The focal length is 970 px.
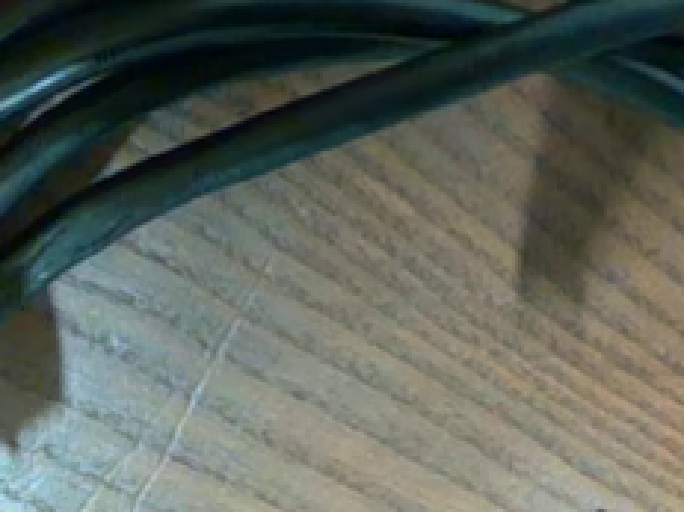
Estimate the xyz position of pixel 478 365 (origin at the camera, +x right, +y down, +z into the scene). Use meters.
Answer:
(0.017, 0.013, 0.120)

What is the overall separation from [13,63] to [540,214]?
60 mm

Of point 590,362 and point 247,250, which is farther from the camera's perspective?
point 590,362

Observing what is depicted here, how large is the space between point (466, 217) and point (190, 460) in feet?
0.141

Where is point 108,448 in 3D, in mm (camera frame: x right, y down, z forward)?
(-27, 22, 109)

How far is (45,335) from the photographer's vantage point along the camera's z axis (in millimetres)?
99

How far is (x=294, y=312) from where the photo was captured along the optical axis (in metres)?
0.107

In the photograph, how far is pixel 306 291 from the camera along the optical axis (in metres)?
0.106

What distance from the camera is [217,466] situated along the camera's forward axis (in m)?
0.115

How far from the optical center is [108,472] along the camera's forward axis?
0.363ft

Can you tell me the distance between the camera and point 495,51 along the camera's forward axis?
86 mm

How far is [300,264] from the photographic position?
0.343 feet

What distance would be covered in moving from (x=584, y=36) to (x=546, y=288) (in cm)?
3.8

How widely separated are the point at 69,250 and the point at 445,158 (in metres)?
0.040

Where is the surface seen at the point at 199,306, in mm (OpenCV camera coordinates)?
(-15, 5, 103)

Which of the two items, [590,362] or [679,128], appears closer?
[679,128]

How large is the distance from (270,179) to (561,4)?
0.032 m

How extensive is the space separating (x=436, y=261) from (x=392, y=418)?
22 millimetres

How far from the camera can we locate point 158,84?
0.086 metres

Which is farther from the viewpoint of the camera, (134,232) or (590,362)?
(590,362)

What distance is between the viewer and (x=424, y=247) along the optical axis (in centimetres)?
10.8
